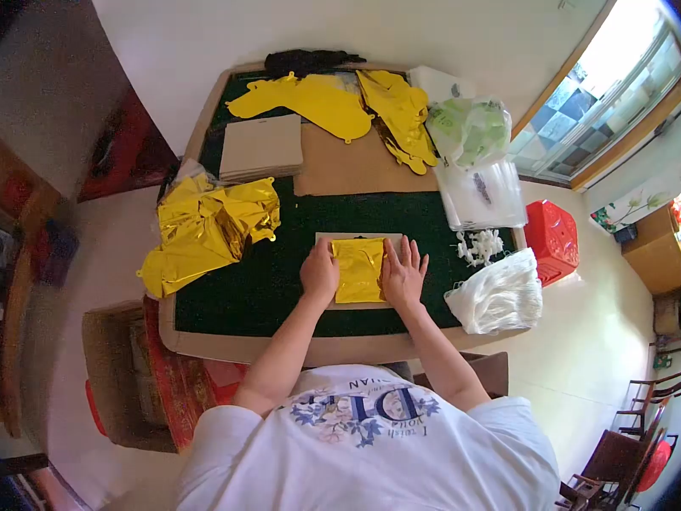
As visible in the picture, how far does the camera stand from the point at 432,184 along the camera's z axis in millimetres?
634

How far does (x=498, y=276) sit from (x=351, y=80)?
73.1 cm

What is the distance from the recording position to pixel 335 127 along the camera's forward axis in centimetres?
64.5

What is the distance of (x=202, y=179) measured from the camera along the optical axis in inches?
22.13

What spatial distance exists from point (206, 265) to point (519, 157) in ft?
6.98

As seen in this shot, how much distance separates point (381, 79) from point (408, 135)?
10.80 inches

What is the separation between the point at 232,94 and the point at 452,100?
0.70 metres

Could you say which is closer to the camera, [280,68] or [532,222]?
[280,68]

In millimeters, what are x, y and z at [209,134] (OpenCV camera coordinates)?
(-381, -348, 629)

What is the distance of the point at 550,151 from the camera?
1.47 meters

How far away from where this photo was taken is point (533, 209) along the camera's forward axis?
966 mm

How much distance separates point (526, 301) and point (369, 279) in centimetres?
41.5

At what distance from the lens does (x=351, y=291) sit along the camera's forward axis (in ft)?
1.72

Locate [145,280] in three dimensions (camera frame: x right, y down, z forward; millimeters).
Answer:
(-435, 57, 462)

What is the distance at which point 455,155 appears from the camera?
58.9 centimetres

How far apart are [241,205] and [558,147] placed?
2.22 m

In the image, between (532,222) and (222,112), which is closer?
(222,112)

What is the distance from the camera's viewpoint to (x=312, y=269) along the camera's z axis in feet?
1.54

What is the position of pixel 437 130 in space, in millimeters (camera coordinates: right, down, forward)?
(280, -360, 657)

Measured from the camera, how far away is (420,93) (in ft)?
2.34
